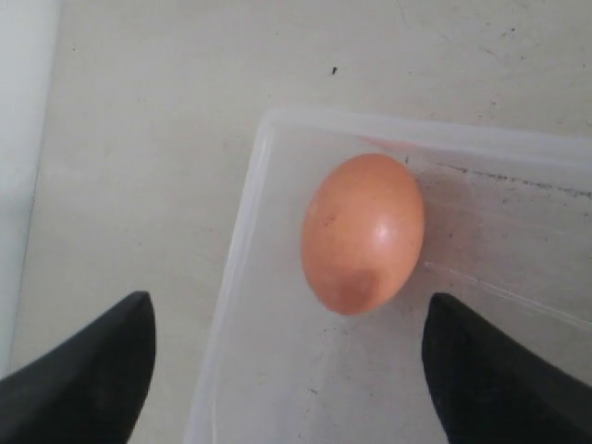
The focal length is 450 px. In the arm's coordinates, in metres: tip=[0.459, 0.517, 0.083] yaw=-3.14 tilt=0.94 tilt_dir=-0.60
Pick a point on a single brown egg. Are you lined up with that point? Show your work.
Single brown egg: pixel (363, 232)
Going straight down, the gripper lands at: (382, 315)
Gap right in the picture ~ 0.002 m
Gap up in the picture ~ 0.026 m
Picture right, in the arm's axes = (cos(yaw), sin(yaw)) = (cos(-3.14), sin(-3.14)) = (-1.000, -0.002)
Picture up, in the arm's axes = (-sin(yaw), cos(yaw)) = (0.002, -1.000)
Move = gap right * picture right + gap up * picture up = 0.002 * (-1.000, -0.002) + 0.026 * (0.002, -1.000) = (-0.002, -0.026) m
New position = tip + move = (0.459, 0.517) + (-0.002, -0.026) = (0.457, 0.491) m
Length of the move = sqrt((-0.002)**2 + (-0.026)**2) = 0.026 m
Lined up (within 0.02 m)? 0.026 >= 0.02, so no
